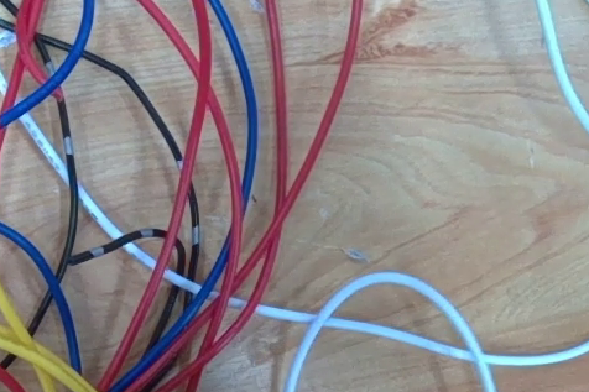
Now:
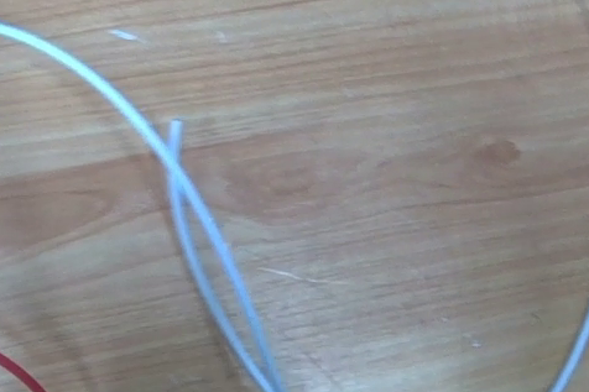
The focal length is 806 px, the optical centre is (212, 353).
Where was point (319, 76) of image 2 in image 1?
out of view
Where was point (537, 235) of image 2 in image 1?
out of view
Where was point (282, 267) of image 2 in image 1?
out of view
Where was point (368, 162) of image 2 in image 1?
out of view
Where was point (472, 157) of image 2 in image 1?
out of view
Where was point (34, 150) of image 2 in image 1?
out of view
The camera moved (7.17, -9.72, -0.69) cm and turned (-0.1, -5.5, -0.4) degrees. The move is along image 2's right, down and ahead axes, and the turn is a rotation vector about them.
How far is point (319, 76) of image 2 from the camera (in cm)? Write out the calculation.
In image 1: out of view, so can't triangulate
Depth ≈ 16.5 cm
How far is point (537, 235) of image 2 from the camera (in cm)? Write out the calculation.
In image 1: out of view, so can't triangulate
Depth ≈ 17.3 cm
